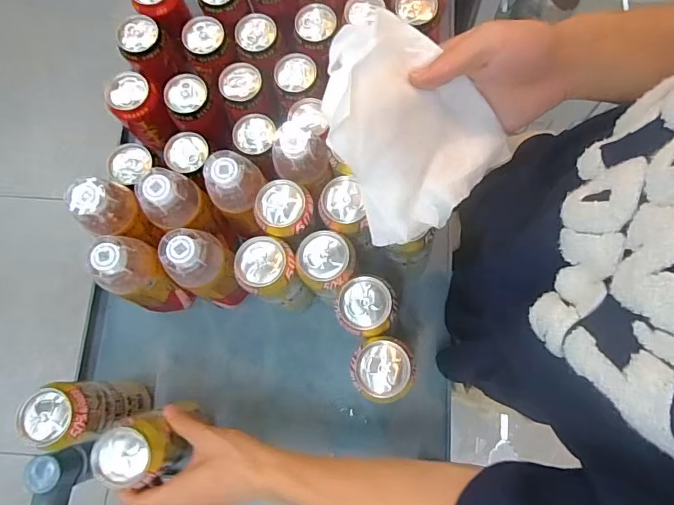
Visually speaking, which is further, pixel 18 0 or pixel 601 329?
pixel 18 0

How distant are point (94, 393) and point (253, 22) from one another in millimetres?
485

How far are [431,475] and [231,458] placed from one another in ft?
0.631

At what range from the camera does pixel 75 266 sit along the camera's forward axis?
5.361 ft

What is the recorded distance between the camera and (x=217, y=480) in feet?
1.479

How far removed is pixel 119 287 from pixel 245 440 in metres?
0.210

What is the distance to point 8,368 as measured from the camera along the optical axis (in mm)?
1546

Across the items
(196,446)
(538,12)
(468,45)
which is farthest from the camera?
(538,12)

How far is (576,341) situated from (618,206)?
9.0 centimetres

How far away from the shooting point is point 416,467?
0.434m

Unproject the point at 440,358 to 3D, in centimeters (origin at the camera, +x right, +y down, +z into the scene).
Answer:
(12.7, 13.1, 57.3)

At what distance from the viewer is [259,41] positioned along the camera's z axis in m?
0.626

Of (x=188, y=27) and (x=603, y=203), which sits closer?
(x=603, y=203)

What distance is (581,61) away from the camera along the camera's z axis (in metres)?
0.348

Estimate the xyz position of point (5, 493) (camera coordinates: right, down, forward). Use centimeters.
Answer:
(-99.7, 72.9, 148.2)

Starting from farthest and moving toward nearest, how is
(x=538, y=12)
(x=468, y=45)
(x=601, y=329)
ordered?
(x=538, y=12), (x=468, y=45), (x=601, y=329)

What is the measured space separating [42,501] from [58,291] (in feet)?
4.078

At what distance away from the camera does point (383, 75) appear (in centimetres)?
33.0

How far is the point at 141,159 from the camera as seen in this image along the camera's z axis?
0.602 metres

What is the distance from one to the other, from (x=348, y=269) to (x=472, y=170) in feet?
0.593

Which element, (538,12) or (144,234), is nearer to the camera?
(144,234)

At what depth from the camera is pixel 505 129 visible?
0.383 m

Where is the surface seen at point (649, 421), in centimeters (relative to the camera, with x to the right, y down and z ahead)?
(16.1, 8.7, 23.4)
